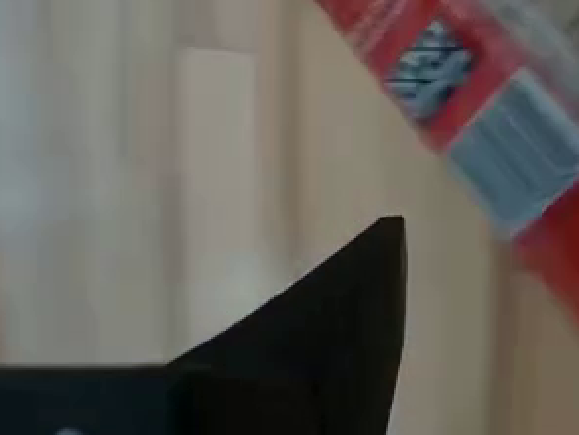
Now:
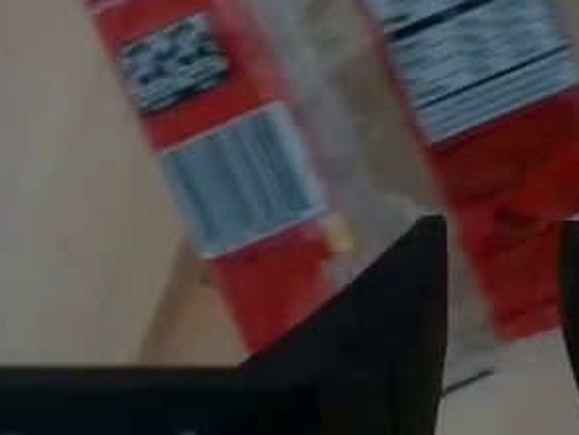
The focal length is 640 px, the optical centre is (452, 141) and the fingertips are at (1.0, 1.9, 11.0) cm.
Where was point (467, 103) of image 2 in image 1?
out of view
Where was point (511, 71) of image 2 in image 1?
out of view
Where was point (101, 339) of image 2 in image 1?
[460, 340]
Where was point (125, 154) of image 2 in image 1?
[422, 166]
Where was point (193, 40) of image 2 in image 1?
[437, 44]
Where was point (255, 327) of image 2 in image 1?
[578, 294]
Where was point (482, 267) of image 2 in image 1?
out of view
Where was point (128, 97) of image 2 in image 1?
[404, 113]
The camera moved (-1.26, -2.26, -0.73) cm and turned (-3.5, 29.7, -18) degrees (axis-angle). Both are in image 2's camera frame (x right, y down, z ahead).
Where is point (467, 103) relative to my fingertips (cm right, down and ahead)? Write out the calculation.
In image 1: out of view, so can't triangulate
Estimated depth ≈ 14.4 cm
Right of the camera = (x − centre x) × depth ÷ focal length = (467 − 452) × 14.4 ÷ 640 = 0.3 cm
Down from the camera = (y − centre y) × depth ÷ focal length = (103 − 141) × 14.4 ÷ 640 = -0.9 cm
Offset = (right, down, depth) − fingertips = (0.3, -0.9, 14.4) − (1.0, 1.9, 11.0) = (-0.7, -2.8, 3.4) cm
Is that point where the fingertips would close? no
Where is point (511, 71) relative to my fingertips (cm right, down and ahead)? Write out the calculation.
In image 1: out of view, so can't triangulate
Estimated depth ≈ 14.3 cm
Right of the camera = (x − centre x) × depth ÷ focal length = (511 − 452) × 14.3 ÷ 640 = 1.3 cm
Down from the camera = (y − centre y) × depth ÷ focal length = (71 − 141) × 14.3 ÷ 640 = -1.6 cm
Offset = (right, down, depth) − fingertips = (1.3, -1.6, 14.3) − (1.0, 1.9, 11.0) = (0.3, -3.5, 3.3) cm
Is that point where the fingertips would close? no
